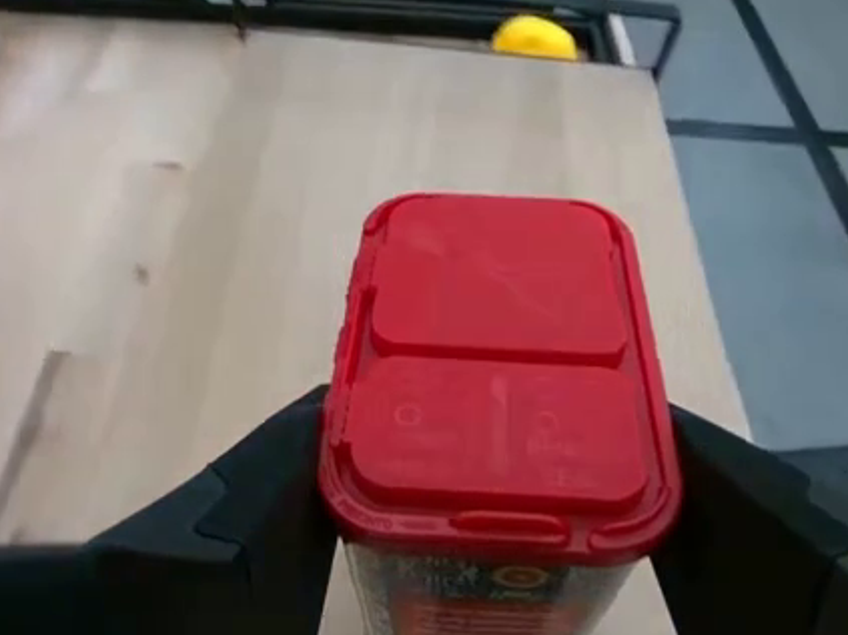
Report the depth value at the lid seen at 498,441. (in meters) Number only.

0.08

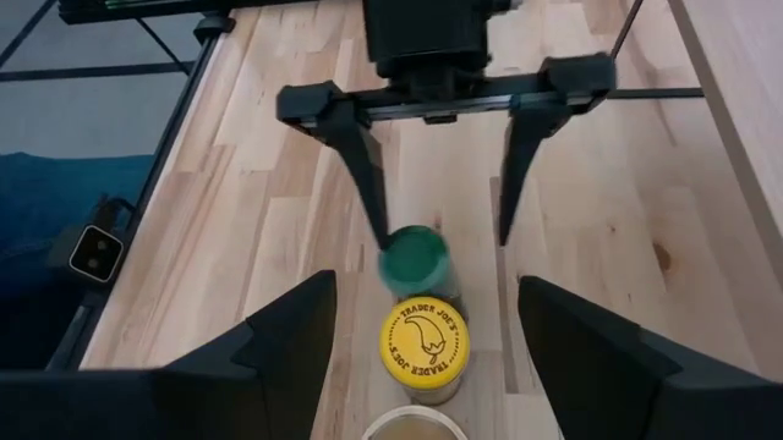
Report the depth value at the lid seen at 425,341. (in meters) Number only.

0.21

